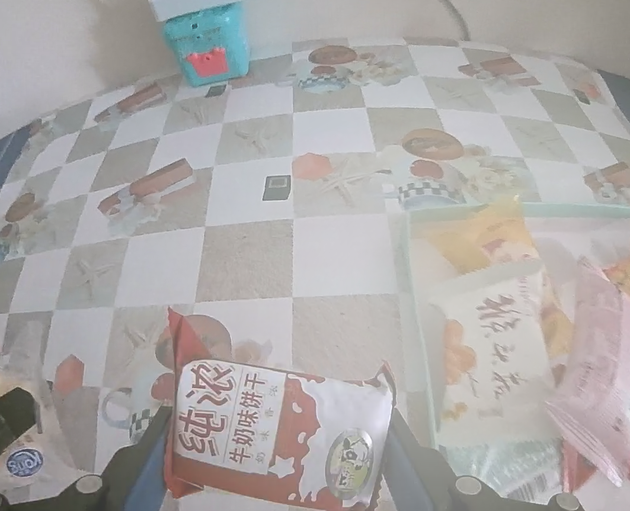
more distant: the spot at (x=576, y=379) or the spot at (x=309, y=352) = the spot at (x=309, y=352)
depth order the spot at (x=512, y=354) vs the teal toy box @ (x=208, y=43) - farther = the teal toy box @ (x=208, y=43)
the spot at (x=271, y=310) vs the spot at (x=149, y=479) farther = the spot at (x=271, y=310)
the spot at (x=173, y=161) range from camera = 309 mm
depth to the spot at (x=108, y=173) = 317 mm
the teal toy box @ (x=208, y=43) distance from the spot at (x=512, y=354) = 373 mm
